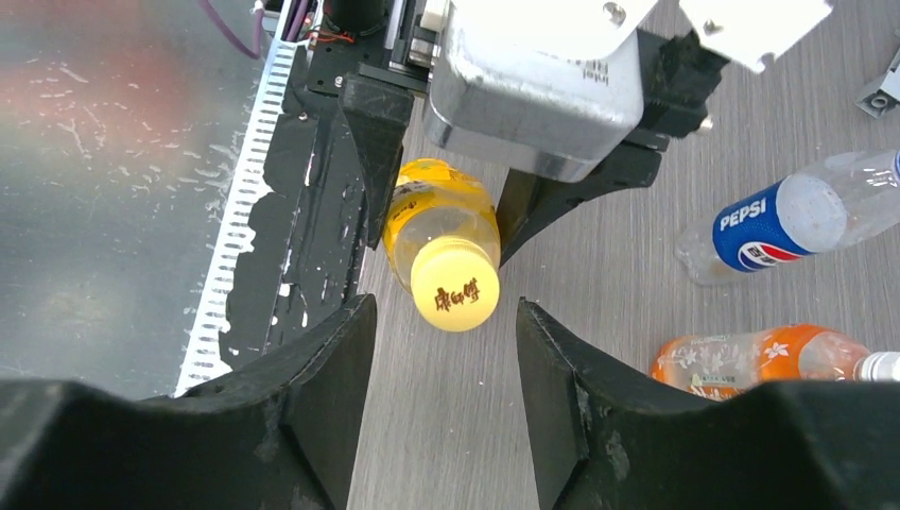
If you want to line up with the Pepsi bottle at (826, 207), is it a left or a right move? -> Right.
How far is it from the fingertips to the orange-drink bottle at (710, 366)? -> 29.4 centimetres.
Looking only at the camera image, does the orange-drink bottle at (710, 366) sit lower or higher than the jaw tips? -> Lower.
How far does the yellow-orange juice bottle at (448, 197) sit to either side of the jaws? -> 0.1 centimetres to the right.
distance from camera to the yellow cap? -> 15.4 centimetres.
